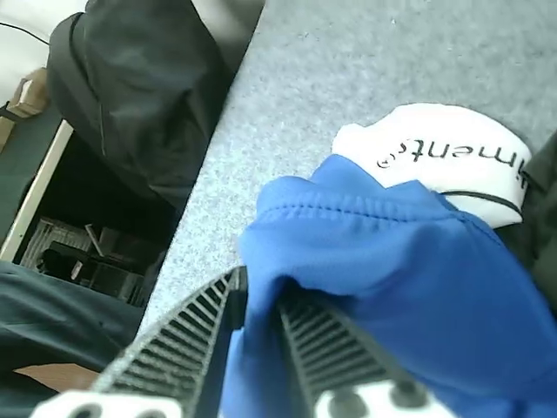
**How far into the scene is the white shirt at [444, 157], counting from the camera? [metres] Number only.**
0.237

**Please report the distance between the lens and the surface at [36, 108]. [metres] Number only.**
1.087

**Say the depth of the surface at [130, 252]. [metres] Number only.**
1.481

**For this image, is the camera closer to the surface at [539, 164] or not, when compared with the surface at [235, 308]? True or false?**
false

**In terms of distance to the camera, which is greater: the surface at [155, 71] or the surface at [317, 282]?**
surface at [155, 71]

**How far apart, point to point, are the surface at [539, 164] and the white shirt at [444, 157]? [metres] Number only.**
0.049

**Find the distance between the surface at [351, 33] and the camera. [metres] Number only.**
0.375

